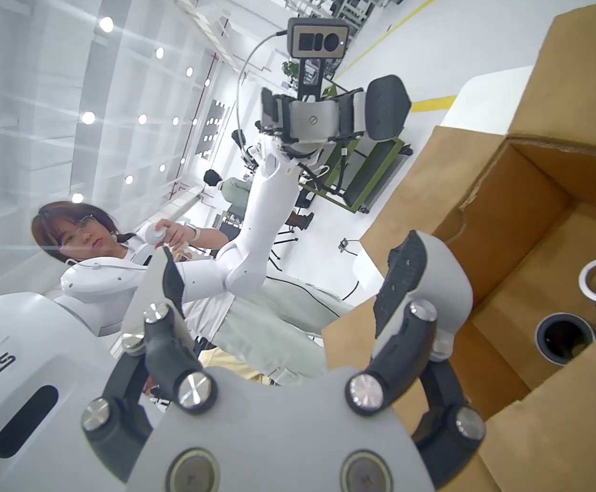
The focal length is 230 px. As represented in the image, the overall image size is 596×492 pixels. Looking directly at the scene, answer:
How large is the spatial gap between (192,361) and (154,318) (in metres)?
0.022

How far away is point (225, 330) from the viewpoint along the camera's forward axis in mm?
746

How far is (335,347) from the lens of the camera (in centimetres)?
32.9

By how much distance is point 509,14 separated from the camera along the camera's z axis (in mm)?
1123

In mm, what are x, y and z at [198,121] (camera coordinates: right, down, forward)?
(-2648, -3273, 5644)

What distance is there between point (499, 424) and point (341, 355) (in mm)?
179

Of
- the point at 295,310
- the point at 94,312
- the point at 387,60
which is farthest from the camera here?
the point at 387,60

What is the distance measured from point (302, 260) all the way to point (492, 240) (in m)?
2.506

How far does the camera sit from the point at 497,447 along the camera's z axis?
0.154 m

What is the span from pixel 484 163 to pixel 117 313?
2.014 feet

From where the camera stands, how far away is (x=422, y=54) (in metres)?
1.898

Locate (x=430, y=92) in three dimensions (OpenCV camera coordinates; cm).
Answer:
(101.9, -118.4, 164.5)

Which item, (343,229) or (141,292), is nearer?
(141,292)

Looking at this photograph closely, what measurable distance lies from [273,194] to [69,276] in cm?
37.3

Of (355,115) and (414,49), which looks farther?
(414,49)

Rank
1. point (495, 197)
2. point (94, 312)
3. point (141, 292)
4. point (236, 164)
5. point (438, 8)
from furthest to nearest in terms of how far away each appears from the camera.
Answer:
point (236, 164)
point (438, 8)
point (94, 312)
point (495, 197)
point (141, 292)

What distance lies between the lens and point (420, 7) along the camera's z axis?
2231mm

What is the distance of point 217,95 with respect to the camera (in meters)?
5.528

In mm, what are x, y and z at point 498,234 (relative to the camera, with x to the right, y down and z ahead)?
(271, -15, 299)

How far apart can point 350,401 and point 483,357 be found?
31.8 centimetres

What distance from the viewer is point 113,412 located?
0.188 feet

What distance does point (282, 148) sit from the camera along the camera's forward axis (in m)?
0.306

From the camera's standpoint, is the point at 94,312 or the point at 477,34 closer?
the point at 94,312
